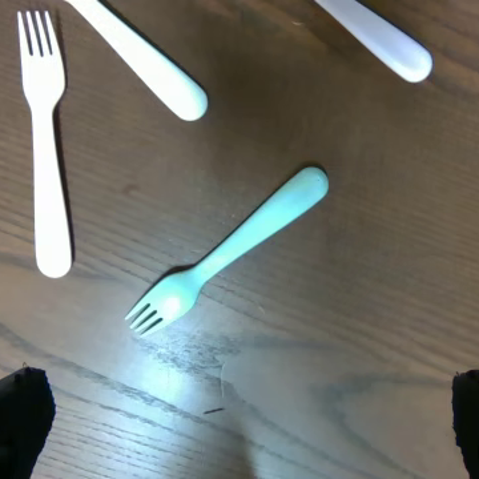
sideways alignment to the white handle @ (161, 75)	Left by 53 mm.
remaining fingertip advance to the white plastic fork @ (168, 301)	158 mm.
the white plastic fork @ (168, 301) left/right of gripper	Left.
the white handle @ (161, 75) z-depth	269 mm.
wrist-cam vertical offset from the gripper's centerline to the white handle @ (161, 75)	Up by 46 mm.
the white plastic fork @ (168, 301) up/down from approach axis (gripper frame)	Down by 83 mm.
